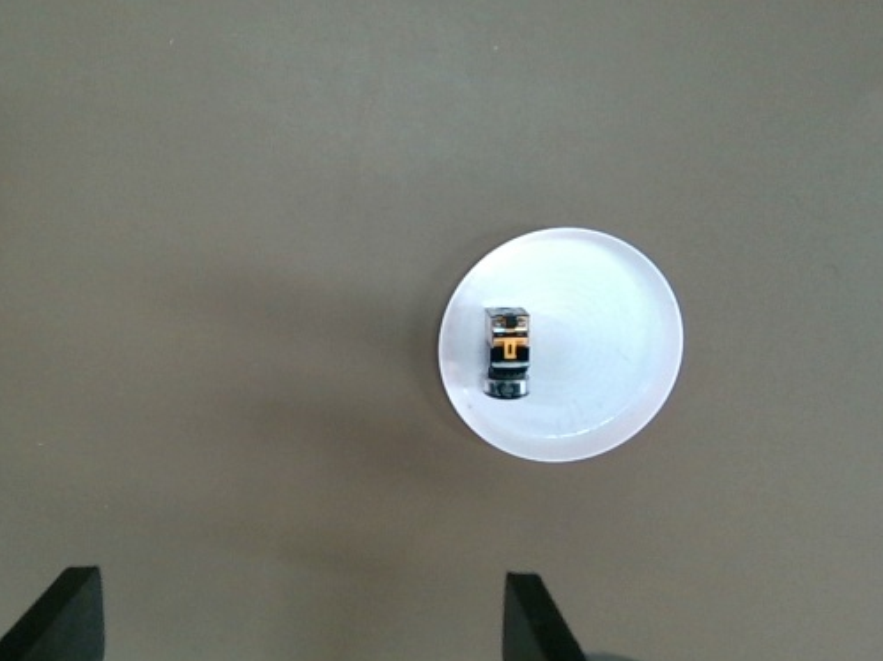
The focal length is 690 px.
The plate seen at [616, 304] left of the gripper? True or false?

false

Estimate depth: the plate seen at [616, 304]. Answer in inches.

Seen from the camera, the plate seen at [616, 304] lies at a depth of 20.6 in.

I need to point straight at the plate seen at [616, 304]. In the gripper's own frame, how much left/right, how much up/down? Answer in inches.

The sideways and vertical offset from the gripper's axis to the plate seen at [616, 304] is 8.5 in right and 1.8 in up.

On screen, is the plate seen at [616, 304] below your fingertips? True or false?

False.

